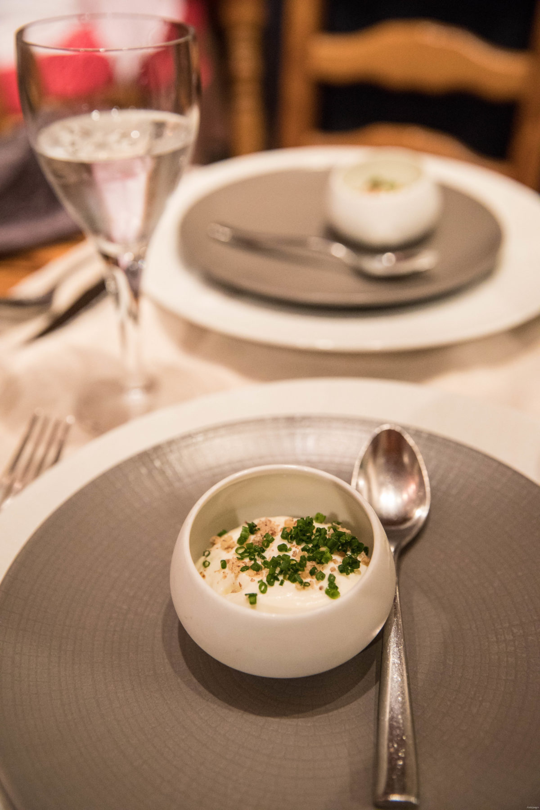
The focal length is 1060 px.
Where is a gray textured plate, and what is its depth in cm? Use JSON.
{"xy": [324, 274], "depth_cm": 60.9}
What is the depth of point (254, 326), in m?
0.572
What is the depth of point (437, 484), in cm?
44.9
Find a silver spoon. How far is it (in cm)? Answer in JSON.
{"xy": [331, 249], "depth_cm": 63.9}
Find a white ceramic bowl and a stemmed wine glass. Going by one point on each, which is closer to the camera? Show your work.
White ceramic bowl: at (281, 630), depth: about 37.1 cm
Stemmed wine glass: at (113, 153), depth: about 51.8 cm
Comparison: 37.1 < 51.8
Answer: white ceramic bowl
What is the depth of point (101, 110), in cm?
54.9
